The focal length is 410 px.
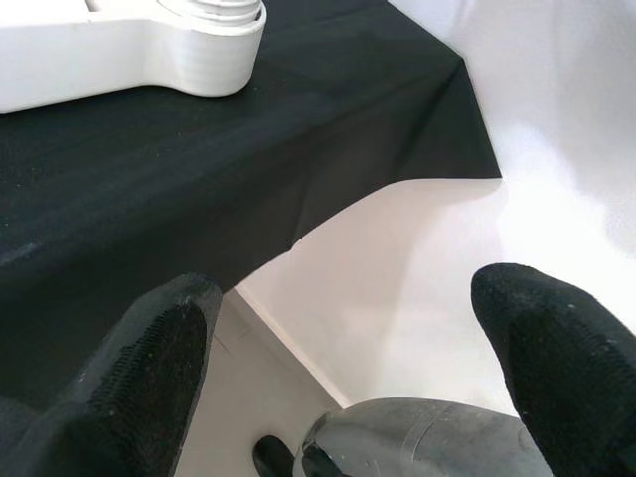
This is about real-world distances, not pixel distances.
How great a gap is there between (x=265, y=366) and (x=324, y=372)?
12.4 centimetres

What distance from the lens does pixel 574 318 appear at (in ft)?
0.235

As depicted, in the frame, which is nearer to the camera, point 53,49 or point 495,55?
point 53,49

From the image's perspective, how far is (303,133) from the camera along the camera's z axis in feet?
0.819

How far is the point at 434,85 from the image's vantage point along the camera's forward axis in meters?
0.353

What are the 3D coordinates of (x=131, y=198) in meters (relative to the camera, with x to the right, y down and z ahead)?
(-0.086, -0.018, 0.182)

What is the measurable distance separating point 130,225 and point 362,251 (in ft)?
1.396

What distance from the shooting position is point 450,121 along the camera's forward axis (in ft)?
1.285

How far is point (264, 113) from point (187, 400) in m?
0.194

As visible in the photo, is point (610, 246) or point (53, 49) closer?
point (53, 49)

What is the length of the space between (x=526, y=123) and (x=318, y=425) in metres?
0.397

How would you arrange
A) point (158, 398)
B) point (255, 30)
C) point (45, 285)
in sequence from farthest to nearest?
point (255, 30) > point (45, 285) > point (158, 398)

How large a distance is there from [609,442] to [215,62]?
22.2cm

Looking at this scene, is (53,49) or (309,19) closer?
(53,49)

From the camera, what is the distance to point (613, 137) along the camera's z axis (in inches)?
12.52

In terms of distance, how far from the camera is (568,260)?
1.296 ft

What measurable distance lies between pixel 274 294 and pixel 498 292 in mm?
766

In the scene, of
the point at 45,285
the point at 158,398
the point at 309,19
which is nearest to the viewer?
the point at 158,398

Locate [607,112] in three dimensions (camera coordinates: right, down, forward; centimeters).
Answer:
(21.7, -9.6, 31.2)

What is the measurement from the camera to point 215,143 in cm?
21.6

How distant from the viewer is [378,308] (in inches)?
24.47

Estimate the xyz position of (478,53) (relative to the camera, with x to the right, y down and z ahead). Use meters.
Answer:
(0.135, -0.162, 0.356)

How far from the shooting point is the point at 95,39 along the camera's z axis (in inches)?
7.24
